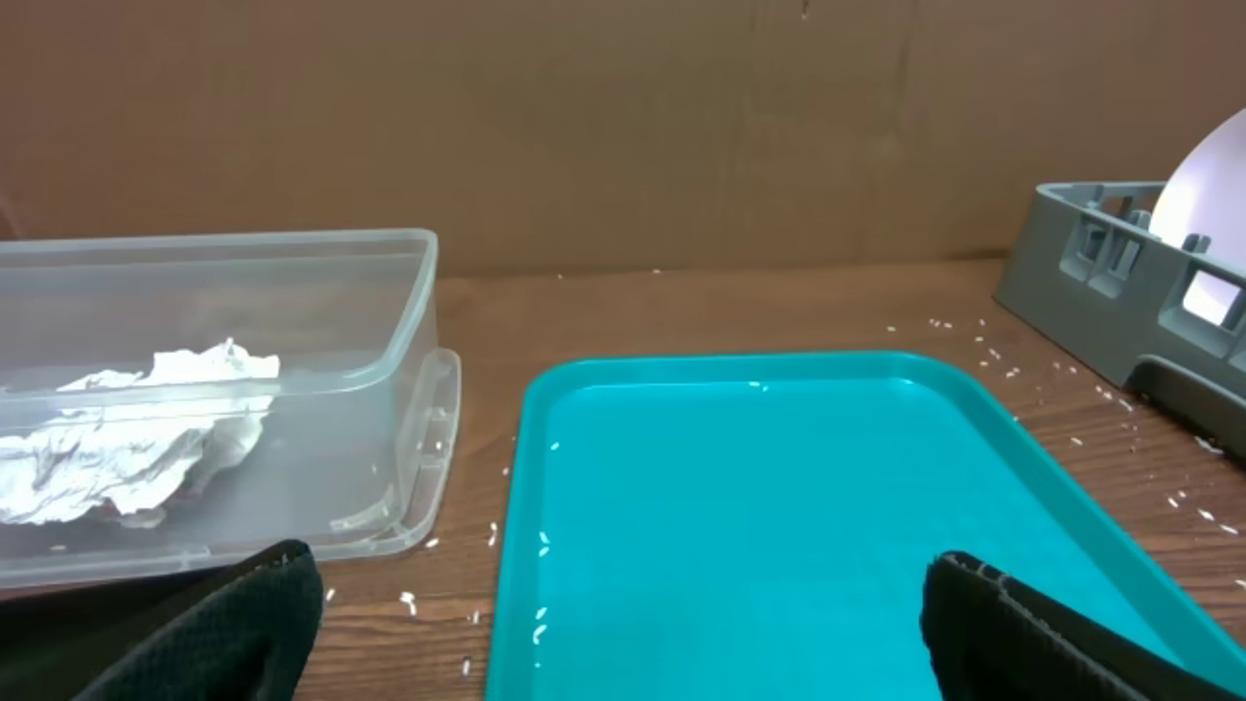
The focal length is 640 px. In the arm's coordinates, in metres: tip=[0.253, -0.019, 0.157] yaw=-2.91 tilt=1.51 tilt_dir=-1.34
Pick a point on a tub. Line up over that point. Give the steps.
Tub: at (293, 439)
Spot straight below the gripper: below the image
Error right in the image: about -0.144 m
Error up in the image: about 0.156 m
Image right, in the arm's axes = (cos(yaw), sin(yaw)) = (cos(-2.91), sin(-2.91)) = (-0.973, -0.230)
Image up, in the arm's axes = (-sin(yaw), cos(yaw)) = (0.230, -0.973)
Move = error right * image right + error up * image up = -0.144 * (-0.973, -0.230) + 0.156 * (0.230, -0.973) = (0.176, -0.119) m
New position = tip + move = (0.253, -0.019) + (0.176, -0.119) = (0.429, -0.138) m
Distance to move = sqrt(0.176^2 + (-0.119)^2) = 0.212 m
Lined up to begin with (within 0.02 m)? 0.212 >= 0.02, so no
